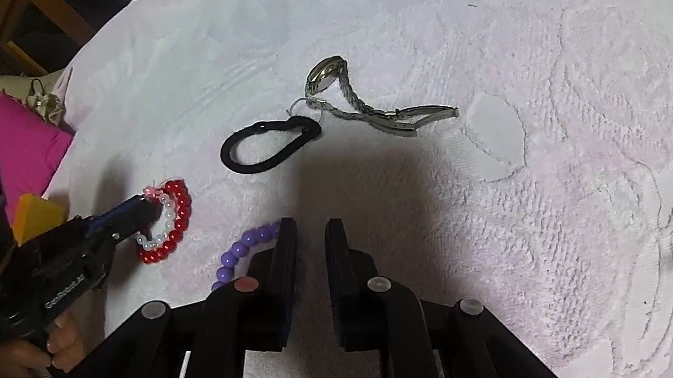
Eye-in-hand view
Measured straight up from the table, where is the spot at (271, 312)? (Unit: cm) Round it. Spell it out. Six centimetres.
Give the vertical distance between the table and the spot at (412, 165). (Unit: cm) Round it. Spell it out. Zero centimetres.
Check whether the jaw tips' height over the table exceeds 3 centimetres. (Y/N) N.
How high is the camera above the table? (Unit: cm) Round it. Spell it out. Thirteen centimetres.
